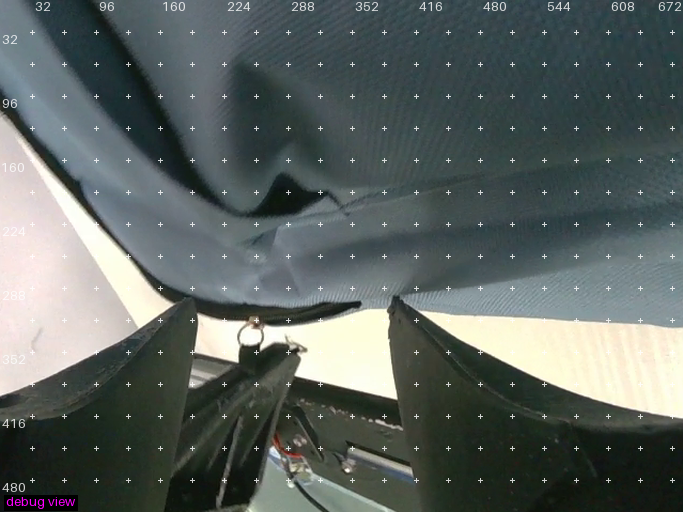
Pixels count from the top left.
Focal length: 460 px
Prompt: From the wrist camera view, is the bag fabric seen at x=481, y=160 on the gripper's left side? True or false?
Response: false

